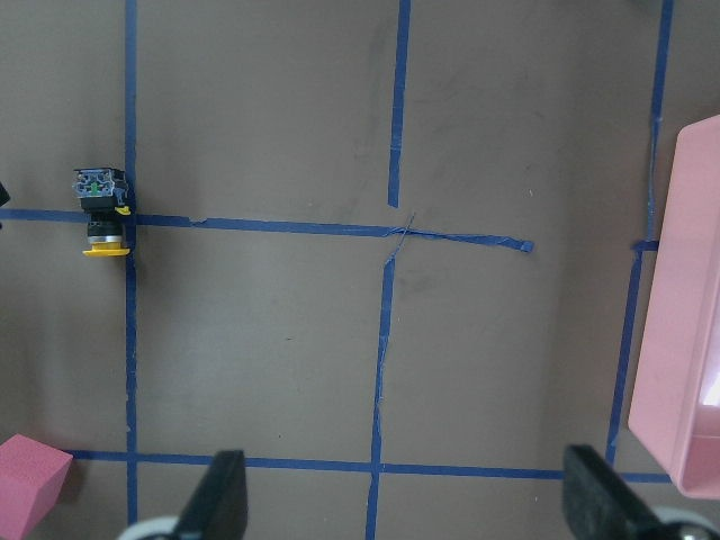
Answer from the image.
How far into the scene is point column 325, row 500, counting from the camera?
[a] 5130 mm
[b] 526 mm
[c] 1124 mm
[d] 2402 mm

[b] 526 mm

Estimate the true distance between point column 271, row 114 and point column 558, row 173.
[a] 267 mm
[b] 179 mm
[c] 398 mm

[a] 267 mm

For this image, is the camera closer to point column 611, row 522 or not, when compared with point column 558, row 173?
[a] Yes
[b] No

[a] Yes

Please report the distance between the lens and point column 567, row 89.
[a] 469 mm
[b] 922 mm
[c] 121 mm
[d] 239 mm

[a] 469 mm

How far away from the viewer does point column 271, row 114 sit?
[a] 2070 mm
[b] 986 mm
[c] 470 mm
[d] 4344 mm

[c] 470 mm

distance camera point column 406, row 439
[a] 517 mm
[b] 919 mm

[a] 517 mm

Depth to point column 429, row 514, please.
[a] 529 mm
[b] 947 mm
[c] 3031 mm
[d] 1694 mm

[a] 529 mm

